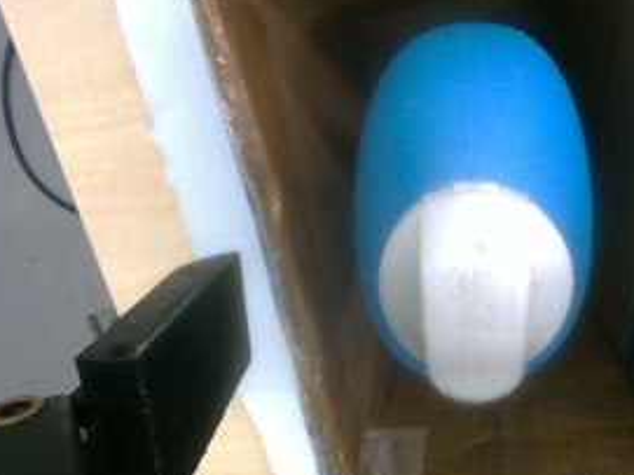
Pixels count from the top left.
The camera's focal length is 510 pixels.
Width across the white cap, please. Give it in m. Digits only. 0.031
